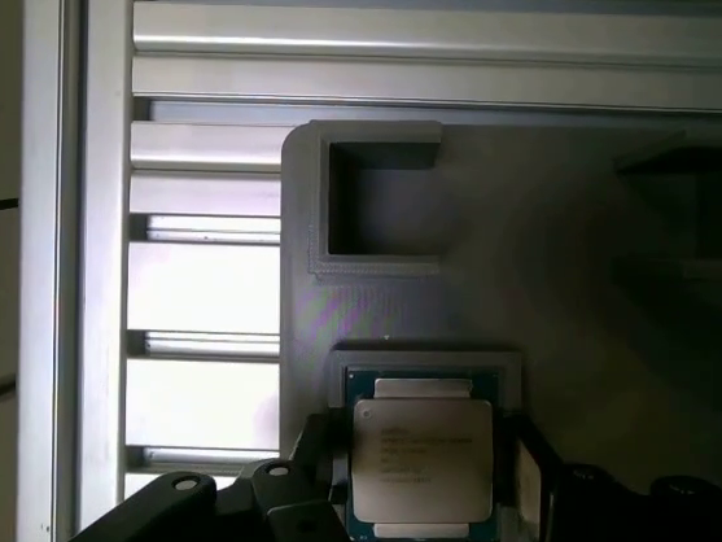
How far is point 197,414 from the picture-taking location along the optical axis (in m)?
0.176

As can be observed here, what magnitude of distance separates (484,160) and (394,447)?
0.308 feet

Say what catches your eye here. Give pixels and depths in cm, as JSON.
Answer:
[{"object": "grey fixture", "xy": [573, 293], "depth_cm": 16.2}, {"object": "cpu", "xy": [424, 466], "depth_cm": 15.2}]

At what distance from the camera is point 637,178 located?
0.528 feet

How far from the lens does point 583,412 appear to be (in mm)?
163

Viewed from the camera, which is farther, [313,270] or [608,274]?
[608,274]

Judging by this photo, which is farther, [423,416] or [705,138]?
[423,416]

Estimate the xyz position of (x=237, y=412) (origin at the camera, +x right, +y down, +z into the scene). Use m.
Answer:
(-0.042, 0.048, 0.175)

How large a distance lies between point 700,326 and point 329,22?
157 millimetres

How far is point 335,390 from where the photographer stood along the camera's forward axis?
0.157 m

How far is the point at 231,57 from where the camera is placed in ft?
0.565

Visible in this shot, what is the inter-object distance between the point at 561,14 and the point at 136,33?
0.467ft

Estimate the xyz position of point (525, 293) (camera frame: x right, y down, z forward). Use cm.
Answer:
(5.3, 0.7, 16.3)

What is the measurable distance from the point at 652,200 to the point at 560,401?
71mm

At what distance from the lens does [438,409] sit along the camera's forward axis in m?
0.152

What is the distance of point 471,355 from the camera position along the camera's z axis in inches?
6.18

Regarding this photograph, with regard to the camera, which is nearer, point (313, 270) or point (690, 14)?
point (313, 270)

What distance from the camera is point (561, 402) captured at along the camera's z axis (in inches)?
6.43
